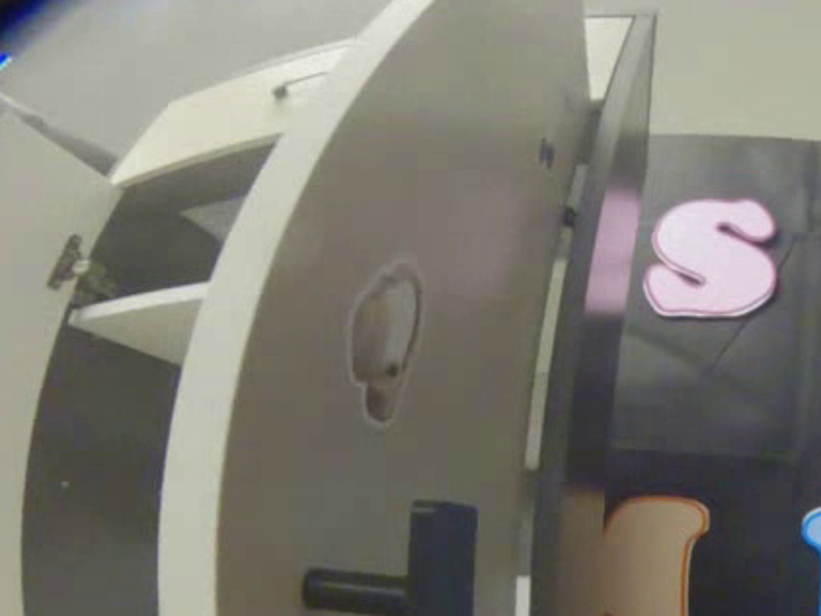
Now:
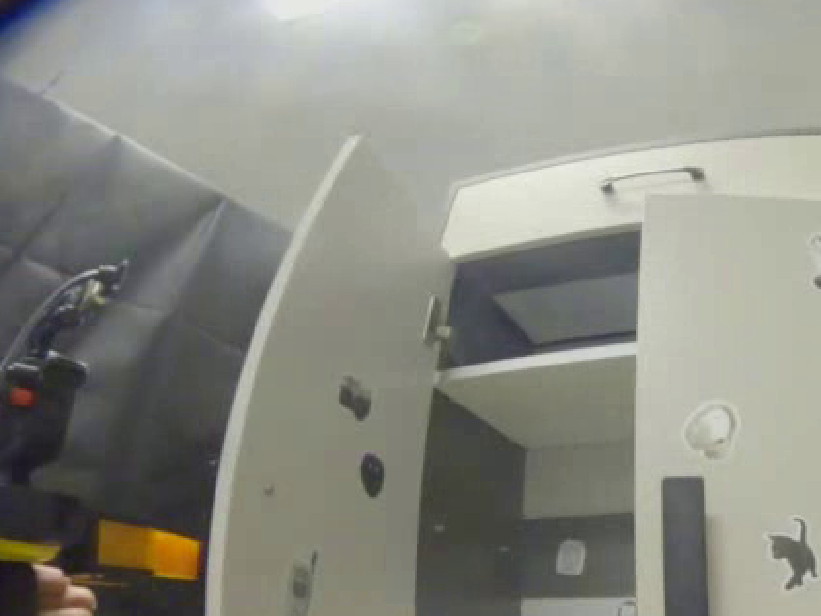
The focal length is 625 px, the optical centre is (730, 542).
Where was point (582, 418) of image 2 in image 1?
hidden
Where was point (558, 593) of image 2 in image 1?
hidden
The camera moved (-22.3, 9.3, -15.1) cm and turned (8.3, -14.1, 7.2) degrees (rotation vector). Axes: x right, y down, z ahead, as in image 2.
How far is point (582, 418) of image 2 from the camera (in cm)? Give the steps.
Match in image 1: hidden, so can't triangulate
Estimated depth ≈ 76.4 cm
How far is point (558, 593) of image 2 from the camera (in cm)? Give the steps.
Match in image 1: hidden, so can't triangulate
Estimated depth ≈ 84.1 cm
